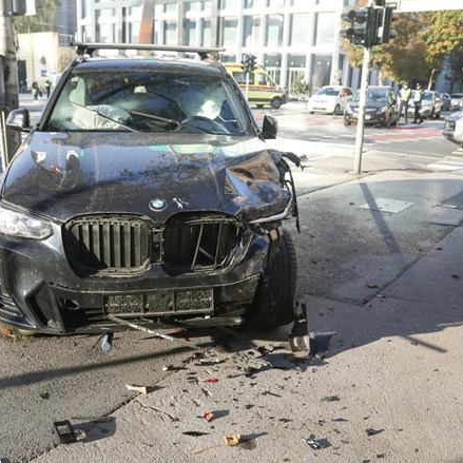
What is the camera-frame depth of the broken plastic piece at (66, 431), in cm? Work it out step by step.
Edges: (59, 420), (70, 443)
Real span parallel to the image plane ~ 13.1 cm
Span in the image = sqrt((70 - 59)**2 + (443 - 420)**2) = 25 px
Focal length ~ 580 px
Depth = focal length * real span / span in the image = 580 * 13.1 / 25 = 303.9 cm
